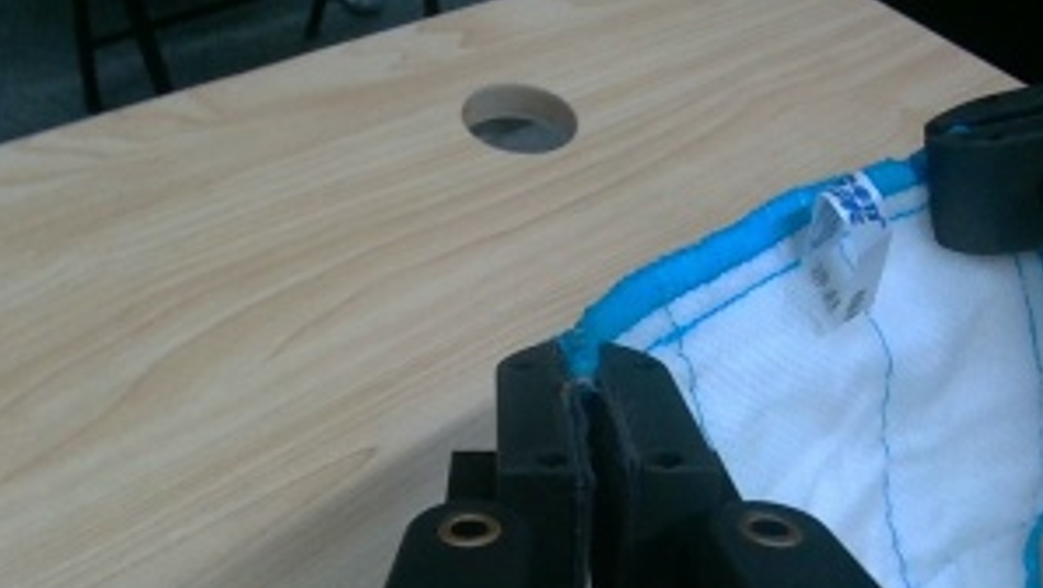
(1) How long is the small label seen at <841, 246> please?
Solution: 23 mm.
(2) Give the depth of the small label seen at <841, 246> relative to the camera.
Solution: 112 mm.
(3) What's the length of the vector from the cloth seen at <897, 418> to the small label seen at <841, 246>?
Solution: 48 mm.
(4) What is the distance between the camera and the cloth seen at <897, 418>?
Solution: 144 mm.
